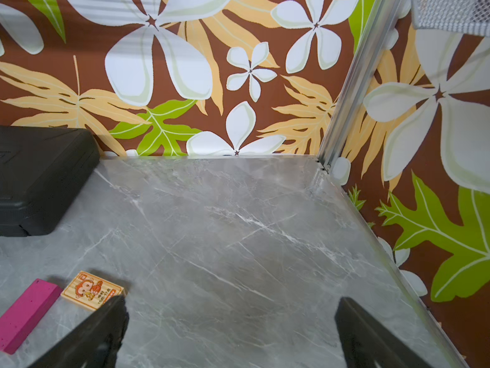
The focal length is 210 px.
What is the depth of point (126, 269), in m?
0.272
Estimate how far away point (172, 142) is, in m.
0.472
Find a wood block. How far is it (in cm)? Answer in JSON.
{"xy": [88, 291], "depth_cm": 23.4}
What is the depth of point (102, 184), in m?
0.380
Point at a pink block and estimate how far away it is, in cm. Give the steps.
Pixel: (13, 327)
Opposite edges: (10, 306), (34, 328)
Span in the image = sqrt((34 - 10)**2 + (328 - 306)**2) = 33 px
Physical span ~ 3.2 cm
Distance from the camera = focal length * physical span / span in the image = 210 * 3.2 / 33 = 20.4 cm
